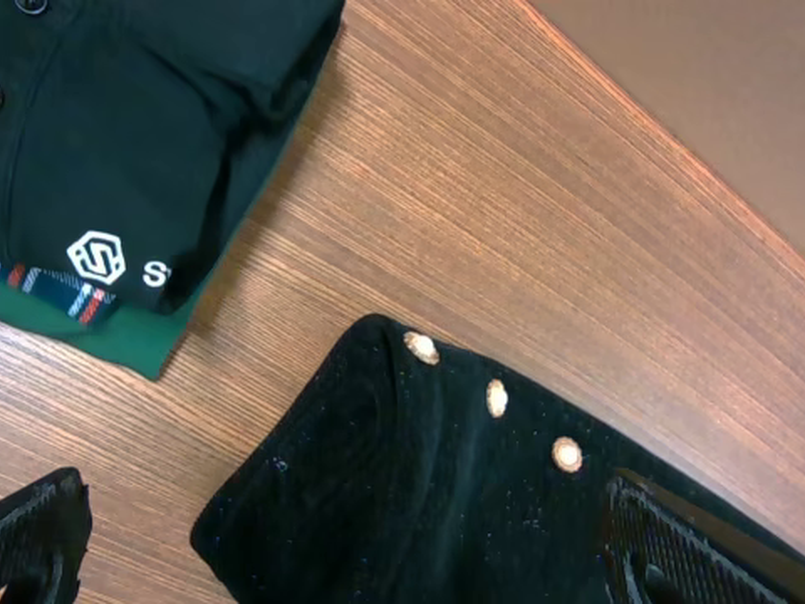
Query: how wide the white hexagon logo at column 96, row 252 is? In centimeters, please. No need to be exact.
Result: Around 2 cm across.
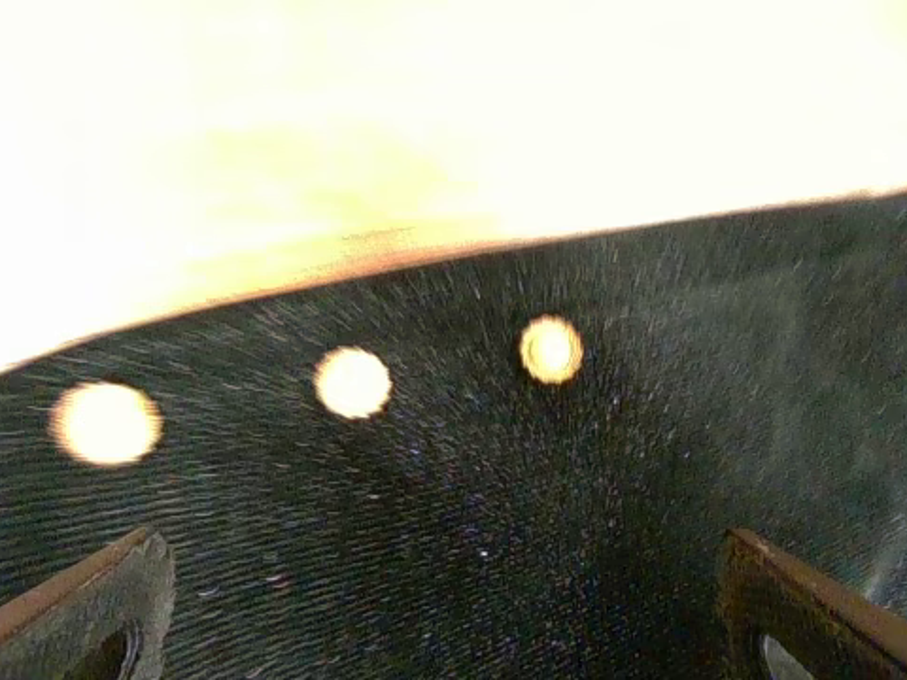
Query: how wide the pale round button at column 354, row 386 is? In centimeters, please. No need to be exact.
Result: Around 3 cm across.
